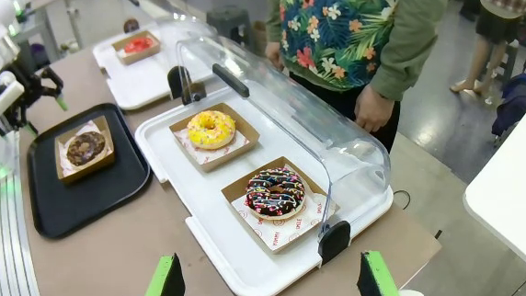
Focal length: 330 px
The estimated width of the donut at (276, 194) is 9.2 cm.
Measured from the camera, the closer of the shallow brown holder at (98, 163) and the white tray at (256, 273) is the white tray.
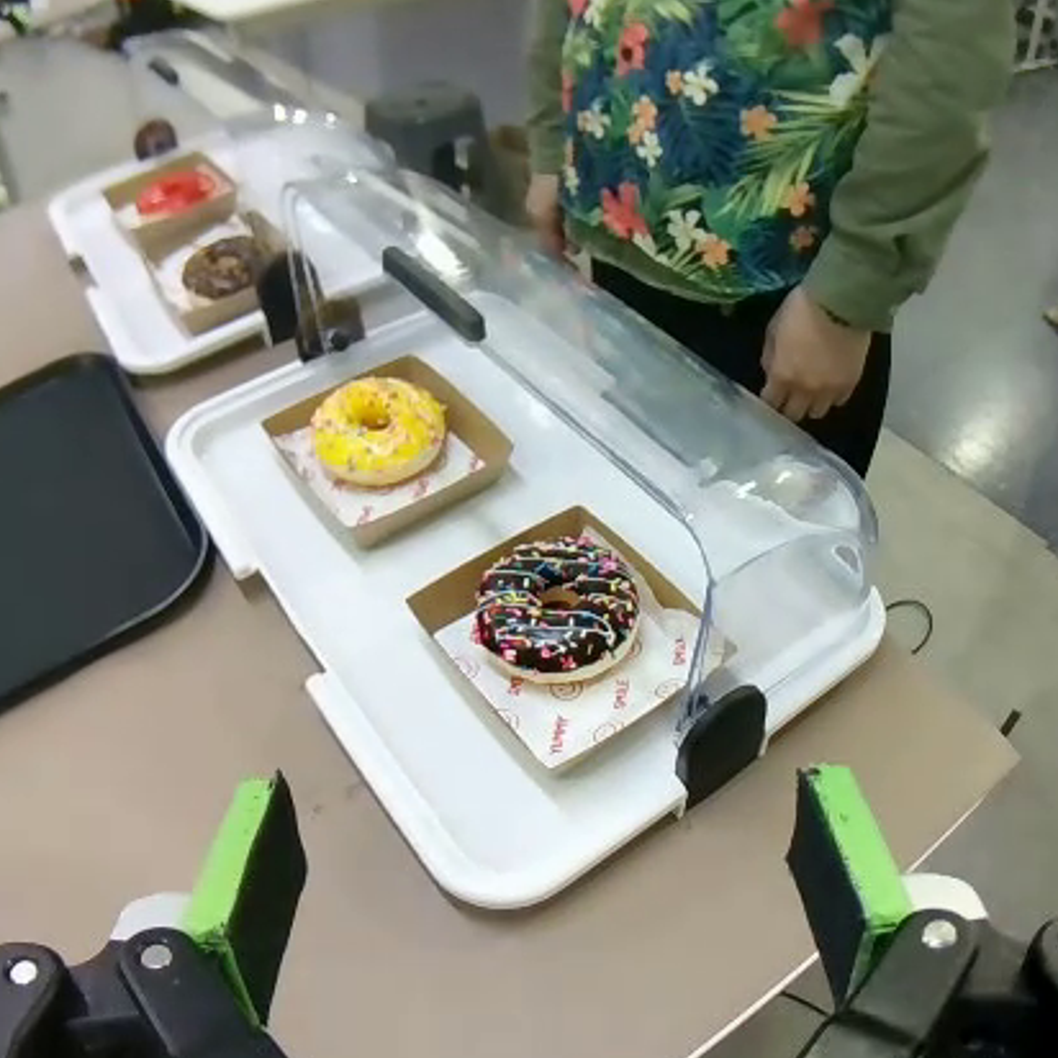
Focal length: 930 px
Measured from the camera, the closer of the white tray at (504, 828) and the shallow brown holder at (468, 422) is the white tray.
